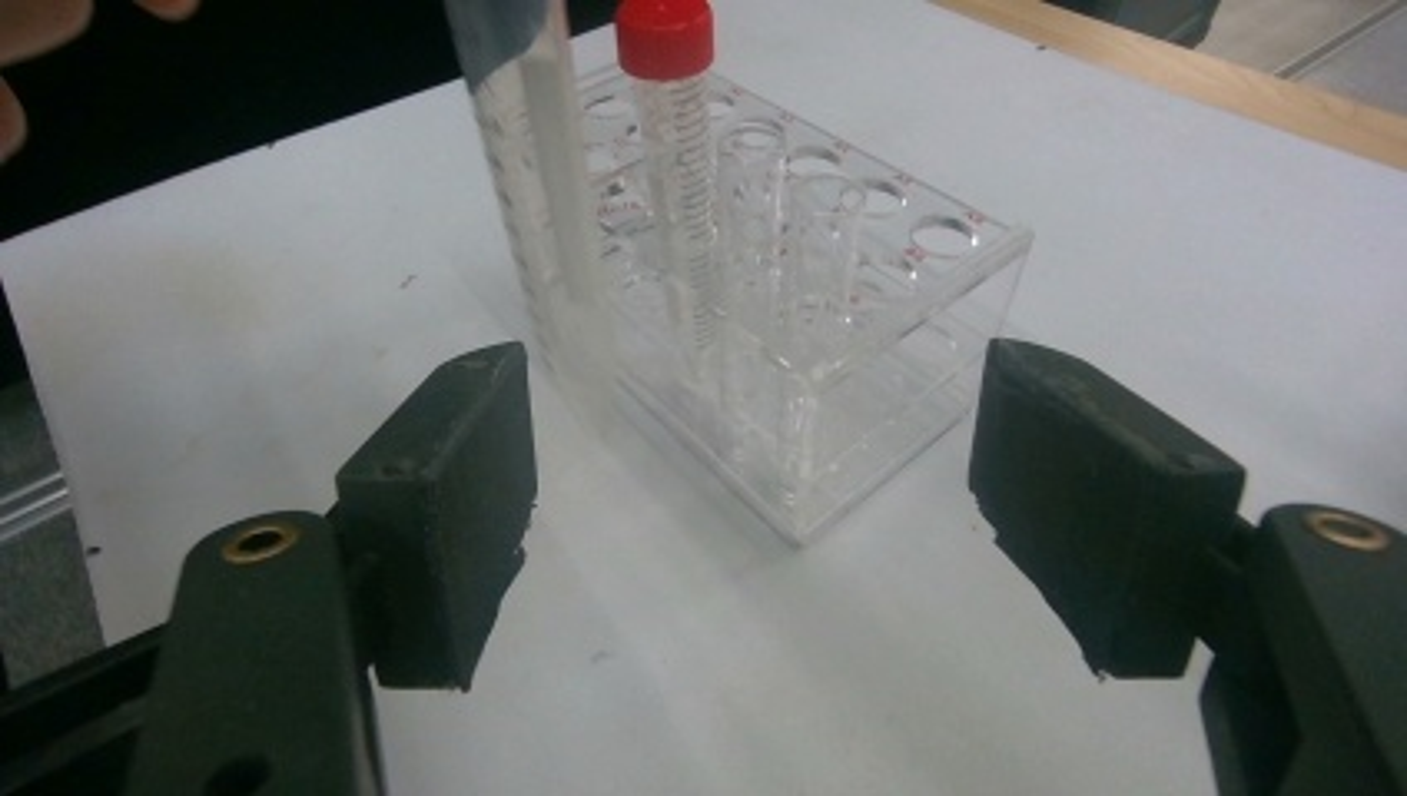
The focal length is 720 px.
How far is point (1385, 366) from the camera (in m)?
0.243
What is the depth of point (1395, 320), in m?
0.257
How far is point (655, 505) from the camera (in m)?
0.221
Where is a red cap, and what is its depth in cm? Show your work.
Pixel: (681, 38)
Edges: (618, 39), (711, 39)
Span in the image = 711 - 618 = 93 px
Actual span: about 2.0 cm
Distance = focal length * actual span / span in the image = 720 * 2.0 / 93 = 15.5 cm
